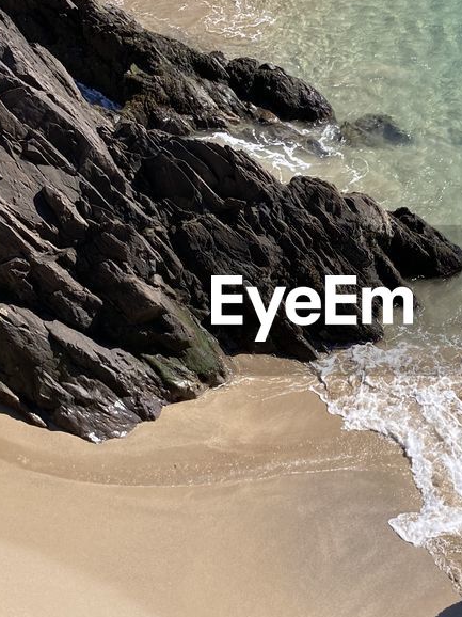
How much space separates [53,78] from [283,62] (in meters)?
7.59

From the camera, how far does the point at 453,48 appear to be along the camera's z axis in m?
23.1

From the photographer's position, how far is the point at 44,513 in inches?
528

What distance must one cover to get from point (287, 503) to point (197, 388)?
2558mm

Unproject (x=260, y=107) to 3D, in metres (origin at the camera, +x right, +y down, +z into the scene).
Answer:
(0.66, -4.33, 21.30)

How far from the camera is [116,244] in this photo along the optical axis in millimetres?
15003

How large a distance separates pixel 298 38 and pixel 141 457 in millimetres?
12964

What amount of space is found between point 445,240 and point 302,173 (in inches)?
136

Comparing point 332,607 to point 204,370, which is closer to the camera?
point 332,607

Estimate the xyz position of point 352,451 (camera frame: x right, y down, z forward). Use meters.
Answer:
(1.80, 2.11, 14.55)

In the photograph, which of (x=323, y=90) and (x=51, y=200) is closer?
(x=51, y=200)

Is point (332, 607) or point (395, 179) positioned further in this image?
point (395, 179)

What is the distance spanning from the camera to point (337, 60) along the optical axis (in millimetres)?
22806

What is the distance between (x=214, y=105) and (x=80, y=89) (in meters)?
2.84

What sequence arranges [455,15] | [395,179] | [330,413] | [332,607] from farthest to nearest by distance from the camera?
1. [455,15]
2. [395,179]
3. [330,413]
4. [332,607]

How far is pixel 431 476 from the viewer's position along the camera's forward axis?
14.1m

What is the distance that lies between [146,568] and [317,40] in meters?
14.8

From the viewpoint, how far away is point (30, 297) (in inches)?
583

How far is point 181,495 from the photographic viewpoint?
13817 mm

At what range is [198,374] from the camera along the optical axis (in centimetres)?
1542

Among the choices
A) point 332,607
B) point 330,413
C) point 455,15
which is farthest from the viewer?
point 455,15

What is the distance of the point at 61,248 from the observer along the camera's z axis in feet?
49.5

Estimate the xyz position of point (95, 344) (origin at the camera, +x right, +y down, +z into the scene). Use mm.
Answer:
(-1995, 529, 14940)
